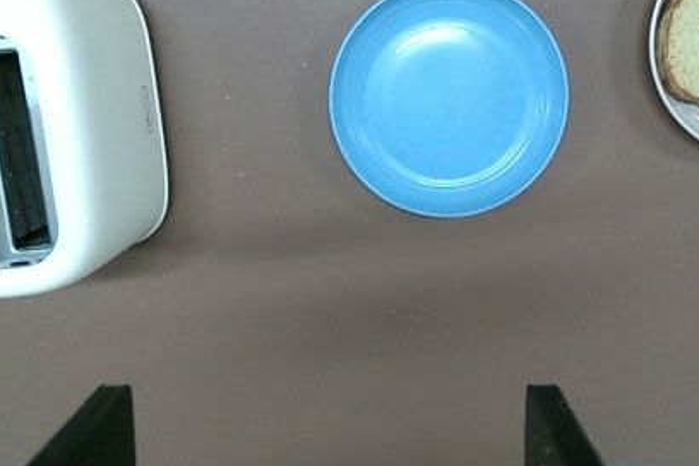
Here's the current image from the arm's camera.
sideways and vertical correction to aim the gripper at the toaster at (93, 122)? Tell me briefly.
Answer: Approximately 17.7 cm left and 5.4 cm up.
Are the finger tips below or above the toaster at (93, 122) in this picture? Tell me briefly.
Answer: The finger tips appear below the toaster at (93, 122) in the picture.
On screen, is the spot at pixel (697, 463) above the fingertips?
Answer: No.
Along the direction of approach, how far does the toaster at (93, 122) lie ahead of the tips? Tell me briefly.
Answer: Something like 28.2 cm.
